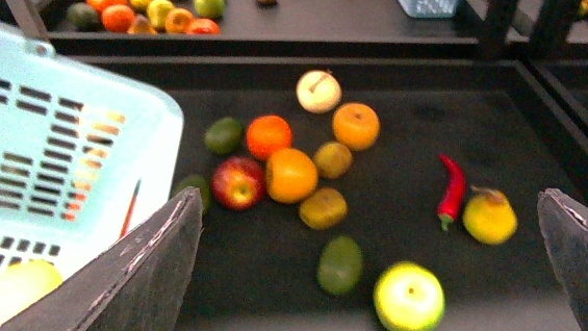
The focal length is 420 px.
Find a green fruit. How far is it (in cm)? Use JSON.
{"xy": [340, 265], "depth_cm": 53.8}
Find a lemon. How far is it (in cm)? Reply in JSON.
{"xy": [489, 215], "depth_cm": 60.4}
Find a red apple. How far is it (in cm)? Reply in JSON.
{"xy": [237, 182], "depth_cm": 62.5}
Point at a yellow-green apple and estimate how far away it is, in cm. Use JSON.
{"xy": [408, 299], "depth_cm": 48.8}
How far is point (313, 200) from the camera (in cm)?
63.5
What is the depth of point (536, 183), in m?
0.752
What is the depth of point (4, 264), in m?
0.421
